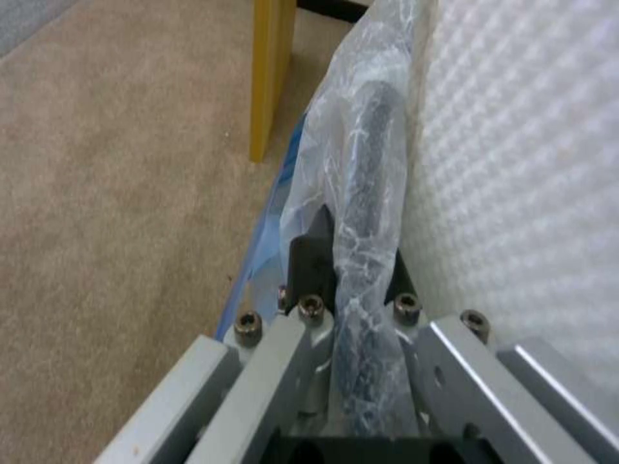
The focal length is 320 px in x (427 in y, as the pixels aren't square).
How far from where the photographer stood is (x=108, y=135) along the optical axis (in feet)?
1.852

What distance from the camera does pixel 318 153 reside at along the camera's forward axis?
142 millimetres

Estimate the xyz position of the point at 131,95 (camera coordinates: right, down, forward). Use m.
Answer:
(-0.359, -0.211, 0.636)

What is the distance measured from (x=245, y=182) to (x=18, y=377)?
13.77 inches

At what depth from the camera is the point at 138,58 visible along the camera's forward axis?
2.340 feet

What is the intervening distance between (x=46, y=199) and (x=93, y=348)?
22.3cm

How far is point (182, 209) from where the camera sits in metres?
0.502

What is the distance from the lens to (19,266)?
0.409 m

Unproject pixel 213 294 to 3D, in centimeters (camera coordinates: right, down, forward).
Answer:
(-13.0, 6.3, 43.2)

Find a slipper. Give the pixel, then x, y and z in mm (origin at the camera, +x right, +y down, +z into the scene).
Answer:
[367, 167], at (21, -18, 115)

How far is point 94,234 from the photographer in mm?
452

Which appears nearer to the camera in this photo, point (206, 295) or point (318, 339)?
point (318, 339)

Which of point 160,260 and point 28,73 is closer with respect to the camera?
point 160,260

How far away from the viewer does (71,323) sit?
0.381m

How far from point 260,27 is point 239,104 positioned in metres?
0.247

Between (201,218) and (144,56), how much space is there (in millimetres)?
419

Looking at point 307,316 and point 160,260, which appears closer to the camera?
point 307,316

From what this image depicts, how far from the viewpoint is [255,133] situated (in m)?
0.545
